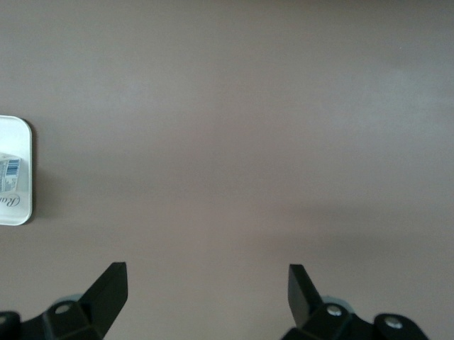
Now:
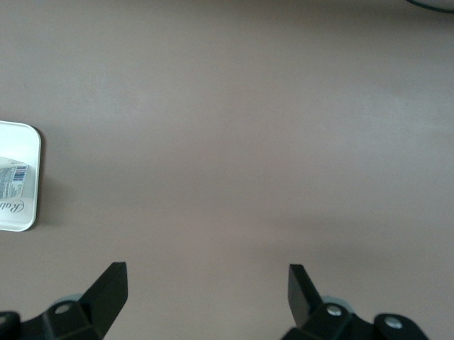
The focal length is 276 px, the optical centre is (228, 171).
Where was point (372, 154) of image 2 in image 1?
[373, 132]
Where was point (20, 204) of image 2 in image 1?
[16, 198]
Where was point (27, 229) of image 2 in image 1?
[24, 223]
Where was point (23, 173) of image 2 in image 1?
[16, 167]
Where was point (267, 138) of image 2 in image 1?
[263, 120]
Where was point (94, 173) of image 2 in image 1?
[87, 164]
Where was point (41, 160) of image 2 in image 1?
[33, 152]
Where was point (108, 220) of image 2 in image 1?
[104, 211]
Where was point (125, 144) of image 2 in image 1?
[116, 132]
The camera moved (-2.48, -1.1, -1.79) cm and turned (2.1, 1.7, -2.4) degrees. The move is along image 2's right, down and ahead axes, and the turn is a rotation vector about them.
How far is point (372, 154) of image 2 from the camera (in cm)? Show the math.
Match in image 1: (373, 132)
Lens distortion: small
Without the rotation = (373, 132) rotated by (-2.1, -1.7, 2.4) degrees = (363, 149)
Parallax in x = 363 − 372 = -9 px, too small to triangulate
Depth ≈ 57.4 cm
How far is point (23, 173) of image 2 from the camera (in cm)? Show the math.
Match in image 1: (16, 167)
Lens distortion: small
Without the rotation = (16, 167) rotated by (-2.1, -1.7, 2.4) degrees = (3, 168)
Parallax in x = 3 − 23 = -20 px
Pixels from centre = 3 − 228 = -225 px
Depth = (focal length × move right − pixels from centre × move ahead) ÷ parallax = (276 × (-2.48) − (-225) × (-1.79)) ÷ (-20) = (-684.48 − 402.75) ÷ (-20) = -1087.23 ÷ (-20) = 54.4 cm
